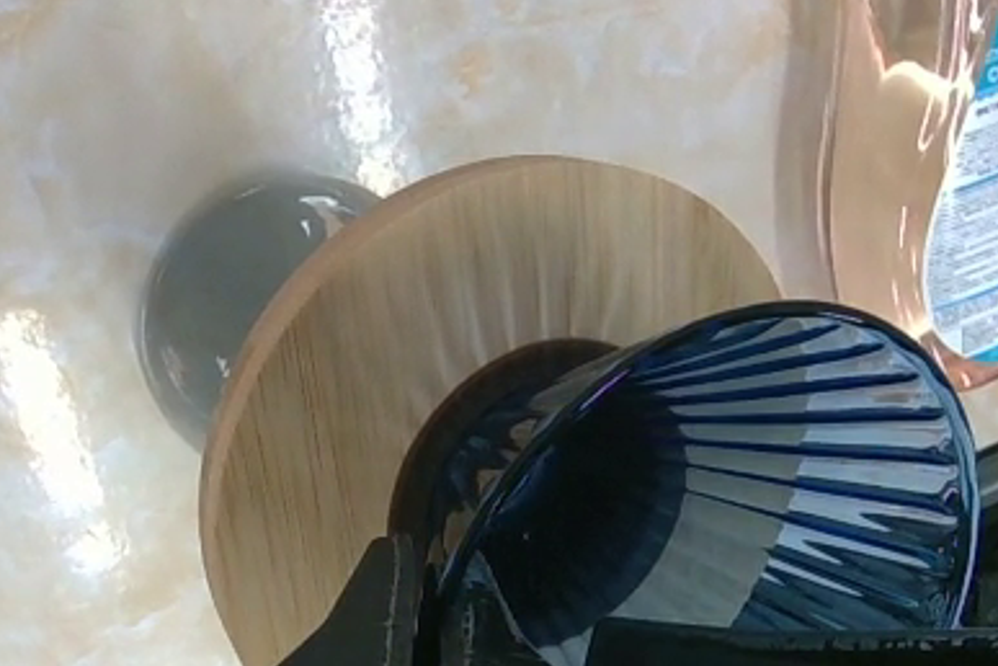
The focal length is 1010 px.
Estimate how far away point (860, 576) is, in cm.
17.1
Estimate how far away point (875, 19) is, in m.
0.33
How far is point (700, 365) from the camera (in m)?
0.17
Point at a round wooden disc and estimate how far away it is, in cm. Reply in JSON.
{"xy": [496, 256], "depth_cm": 16.3}
